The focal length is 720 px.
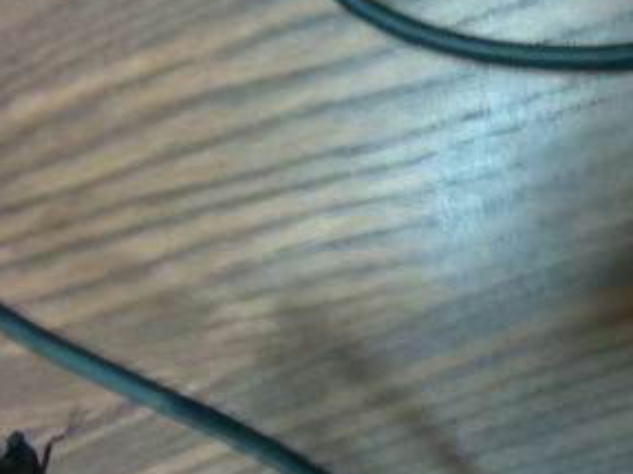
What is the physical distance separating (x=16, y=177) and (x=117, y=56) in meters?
0.038

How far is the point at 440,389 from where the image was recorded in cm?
14.5

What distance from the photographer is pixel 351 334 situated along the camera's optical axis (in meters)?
0.151

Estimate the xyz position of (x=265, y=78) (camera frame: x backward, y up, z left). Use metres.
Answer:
(-0.152, 0.033, 0.010)

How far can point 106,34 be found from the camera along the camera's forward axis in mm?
163

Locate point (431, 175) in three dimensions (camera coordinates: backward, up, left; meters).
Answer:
(-0.142, 0.012, -0.023)

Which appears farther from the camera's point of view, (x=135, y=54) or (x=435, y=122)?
(x=135, y=54)

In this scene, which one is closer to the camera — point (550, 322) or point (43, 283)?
point (550, 322)

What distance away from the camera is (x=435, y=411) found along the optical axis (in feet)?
0.479

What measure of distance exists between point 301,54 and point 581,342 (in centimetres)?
8.1

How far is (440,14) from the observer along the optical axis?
13.8 centimetres

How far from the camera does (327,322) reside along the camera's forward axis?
0.152 m

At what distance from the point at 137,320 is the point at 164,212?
0.084 ft

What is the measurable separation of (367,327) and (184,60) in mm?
69

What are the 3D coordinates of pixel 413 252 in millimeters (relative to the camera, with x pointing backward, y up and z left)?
(-145, -3, -20)

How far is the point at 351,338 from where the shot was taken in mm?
151

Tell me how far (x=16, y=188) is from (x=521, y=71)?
117 millimetres

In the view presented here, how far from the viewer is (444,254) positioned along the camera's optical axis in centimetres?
14.2

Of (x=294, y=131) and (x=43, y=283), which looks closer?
(x=294, y=131)

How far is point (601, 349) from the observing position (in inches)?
5.25

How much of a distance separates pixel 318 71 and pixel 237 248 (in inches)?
1.63
